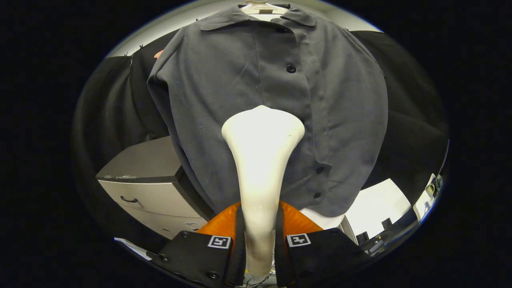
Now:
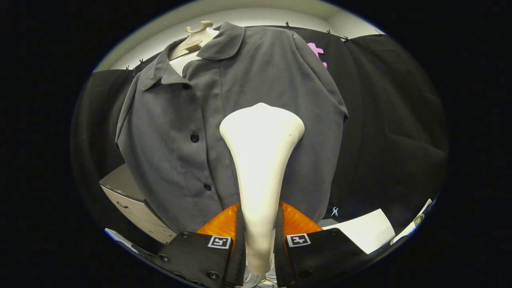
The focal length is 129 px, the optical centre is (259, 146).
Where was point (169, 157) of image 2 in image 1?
[249, 90]
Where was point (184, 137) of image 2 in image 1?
[278, 67]
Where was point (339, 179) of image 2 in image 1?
hidden
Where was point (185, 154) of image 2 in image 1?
[280, 84]
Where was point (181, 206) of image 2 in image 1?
hidden
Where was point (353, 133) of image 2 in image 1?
hidden
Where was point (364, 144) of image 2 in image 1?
hidden
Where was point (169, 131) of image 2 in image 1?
[256, 61]
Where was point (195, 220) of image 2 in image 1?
hidden
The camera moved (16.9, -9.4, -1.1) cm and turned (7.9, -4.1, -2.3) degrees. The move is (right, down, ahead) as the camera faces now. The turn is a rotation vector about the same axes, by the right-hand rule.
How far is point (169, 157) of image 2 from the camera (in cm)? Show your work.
Match in image 1: (249, 90)
Lens distortion: too large to triangulate
Estimated depth: about 19.6 cm
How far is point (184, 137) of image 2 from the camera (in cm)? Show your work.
Match in image 1: (278, 67)
Lens distortion: too large to triangulate
Estimated depth: about 18.1 cm
